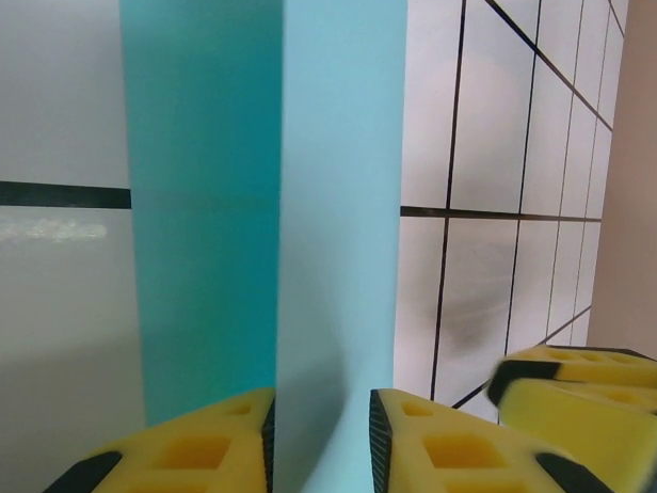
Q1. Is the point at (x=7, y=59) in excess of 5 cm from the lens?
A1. yes

